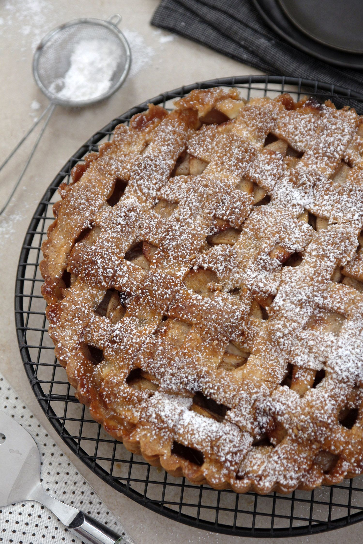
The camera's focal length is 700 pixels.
### What's the actual width across the metal mesh sieve?
Options: 25.4 centimeters | 13.6 centimeters | 3.9 centimeters | 7.3 centimeters
7.3 centimeters

### what depth is the metal mesh sieve at
Options: 85.5 centimeters | 32.4 centimeters | 19.9 centimeters | 52.6 centimeters
52.6 centimeters

